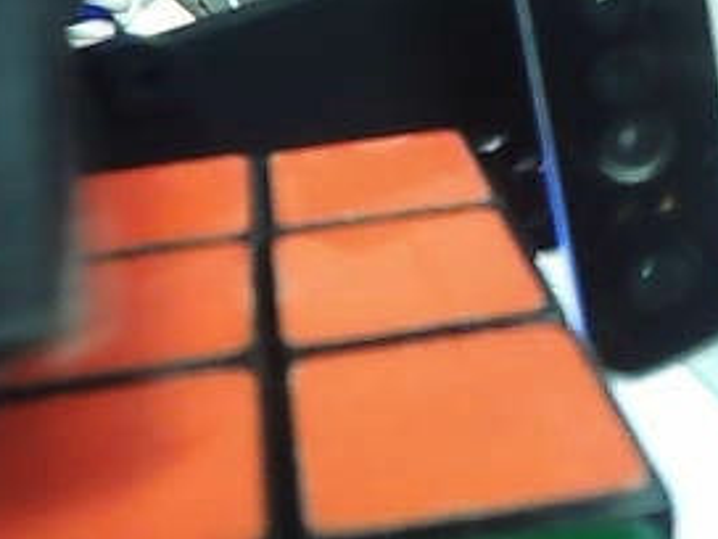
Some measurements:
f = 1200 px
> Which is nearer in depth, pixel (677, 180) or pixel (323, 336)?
pixel (323, 336)
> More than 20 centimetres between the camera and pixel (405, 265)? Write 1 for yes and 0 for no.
0
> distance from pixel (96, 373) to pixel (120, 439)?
approx. 0.9 centimetres
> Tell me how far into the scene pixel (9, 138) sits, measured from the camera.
approx. 8.3 centimetres
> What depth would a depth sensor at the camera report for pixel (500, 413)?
approx. 7.4 centimetres
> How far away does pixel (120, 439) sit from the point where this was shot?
approx. 7.5 centimetres
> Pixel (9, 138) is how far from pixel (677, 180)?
approx. 10.7 centimetres
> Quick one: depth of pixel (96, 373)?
approx. 8.2 centimetres
